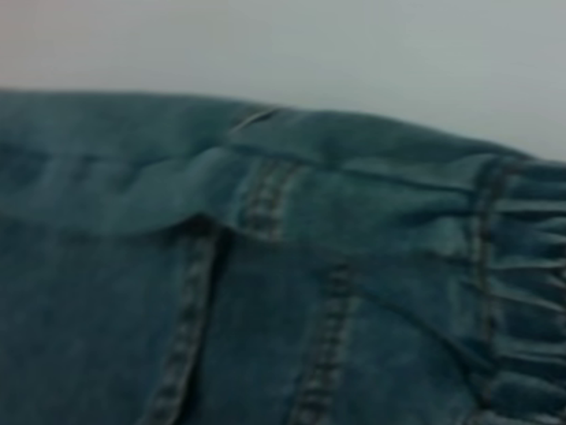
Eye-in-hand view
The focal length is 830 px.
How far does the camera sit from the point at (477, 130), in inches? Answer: 10.8
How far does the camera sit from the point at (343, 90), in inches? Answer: 11.8
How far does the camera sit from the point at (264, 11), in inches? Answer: 13.0
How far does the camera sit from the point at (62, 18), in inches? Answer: 14.3
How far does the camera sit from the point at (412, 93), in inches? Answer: 11.4
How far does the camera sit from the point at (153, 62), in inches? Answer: 13.2
